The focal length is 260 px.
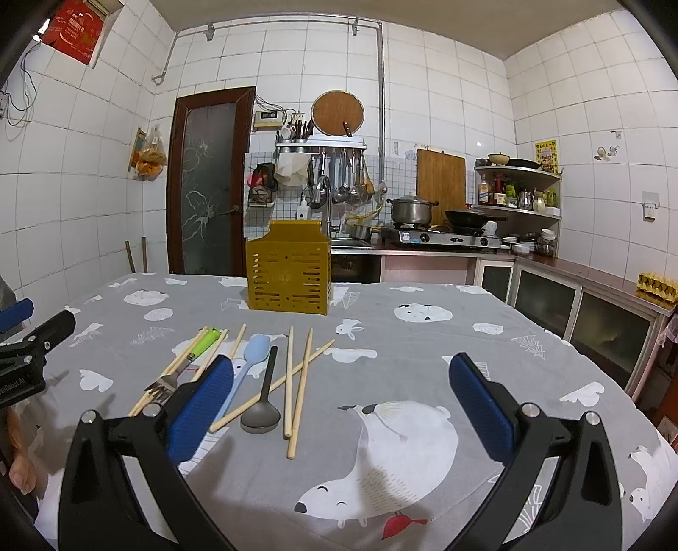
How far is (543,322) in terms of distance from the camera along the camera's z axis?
1.161m

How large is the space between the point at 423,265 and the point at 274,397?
1237 mm

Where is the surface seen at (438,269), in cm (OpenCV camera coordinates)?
(54.7, -5.0, 137.7)

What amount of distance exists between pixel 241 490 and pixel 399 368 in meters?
0.227

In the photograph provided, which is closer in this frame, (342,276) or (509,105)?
(342,276)

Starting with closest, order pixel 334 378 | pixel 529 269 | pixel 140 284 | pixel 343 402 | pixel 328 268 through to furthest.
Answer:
pixel 343 402
pixel 334 378
pixel 328 268
pixel 140 284
pixel 529 269

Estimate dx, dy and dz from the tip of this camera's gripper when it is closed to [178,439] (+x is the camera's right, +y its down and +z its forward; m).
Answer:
(-0.049, 0.012, -0.074)

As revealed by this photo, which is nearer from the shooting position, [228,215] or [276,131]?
[276,131]

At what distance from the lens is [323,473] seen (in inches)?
6.08

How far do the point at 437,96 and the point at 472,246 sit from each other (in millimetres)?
1284

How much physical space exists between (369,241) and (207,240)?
1.137 m

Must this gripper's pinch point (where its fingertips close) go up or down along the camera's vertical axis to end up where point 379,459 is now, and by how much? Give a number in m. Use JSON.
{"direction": "down", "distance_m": 0.106}

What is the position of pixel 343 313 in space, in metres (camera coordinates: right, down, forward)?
(0.006, 0.063, 0.469)

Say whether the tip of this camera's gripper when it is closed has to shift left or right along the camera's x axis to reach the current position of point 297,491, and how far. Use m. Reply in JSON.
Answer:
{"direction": "left", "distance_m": 0.031}

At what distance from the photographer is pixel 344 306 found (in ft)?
1.635

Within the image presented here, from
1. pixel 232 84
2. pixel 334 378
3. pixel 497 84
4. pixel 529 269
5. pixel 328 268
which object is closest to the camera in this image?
pixel 334 378

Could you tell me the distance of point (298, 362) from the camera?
0.308 meters

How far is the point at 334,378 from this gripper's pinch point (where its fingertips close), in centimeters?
16.9

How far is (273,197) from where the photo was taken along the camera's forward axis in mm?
1657

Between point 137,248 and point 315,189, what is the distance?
139.8cm

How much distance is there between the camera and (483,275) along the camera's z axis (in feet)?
4.487

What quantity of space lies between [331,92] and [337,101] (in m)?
0.095

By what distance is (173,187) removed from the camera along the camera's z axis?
1543mm

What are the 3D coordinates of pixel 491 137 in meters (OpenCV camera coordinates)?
(1.305, -1.210, 1.735)

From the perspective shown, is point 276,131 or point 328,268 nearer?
point 328,268

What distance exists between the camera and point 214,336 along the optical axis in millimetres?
347

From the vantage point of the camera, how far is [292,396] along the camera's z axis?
9.61 inches
